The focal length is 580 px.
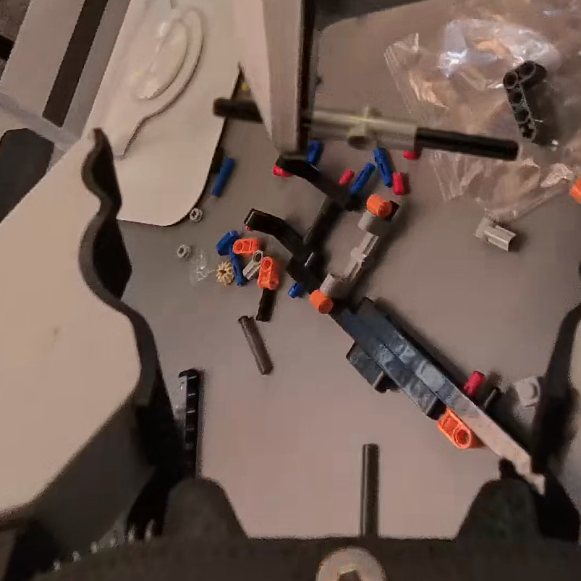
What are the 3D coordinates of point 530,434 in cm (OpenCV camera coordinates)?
(8.1, 4.6, 19.8)

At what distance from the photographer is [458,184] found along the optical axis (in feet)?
0.754

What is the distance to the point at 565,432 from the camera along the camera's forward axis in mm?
70

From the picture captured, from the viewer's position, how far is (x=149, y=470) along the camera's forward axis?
3.25 inches

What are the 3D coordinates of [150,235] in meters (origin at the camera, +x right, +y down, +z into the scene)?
(-0.084, -0.039, 0.373)

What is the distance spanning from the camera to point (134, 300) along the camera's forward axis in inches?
14.60

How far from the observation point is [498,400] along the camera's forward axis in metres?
0.203

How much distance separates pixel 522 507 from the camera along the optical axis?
6.0 cm

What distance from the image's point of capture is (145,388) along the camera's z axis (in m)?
0.076

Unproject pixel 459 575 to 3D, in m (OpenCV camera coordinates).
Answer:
(0.015, 0.024, 0.054)

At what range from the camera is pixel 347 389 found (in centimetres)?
25.3

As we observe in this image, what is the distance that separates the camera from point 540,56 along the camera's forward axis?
0.214 meters
